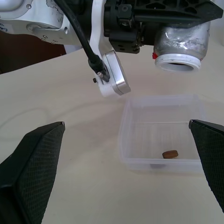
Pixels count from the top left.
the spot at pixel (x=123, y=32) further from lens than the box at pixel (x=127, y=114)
no
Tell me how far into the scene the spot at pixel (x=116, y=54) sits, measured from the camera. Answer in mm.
168 millimetres
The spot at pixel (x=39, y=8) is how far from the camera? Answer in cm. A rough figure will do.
16 centimetres
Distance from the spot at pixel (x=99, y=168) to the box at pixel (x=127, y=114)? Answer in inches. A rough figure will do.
4 inches
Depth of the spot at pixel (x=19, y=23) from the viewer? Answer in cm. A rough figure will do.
17 centimetres
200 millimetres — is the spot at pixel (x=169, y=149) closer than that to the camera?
no
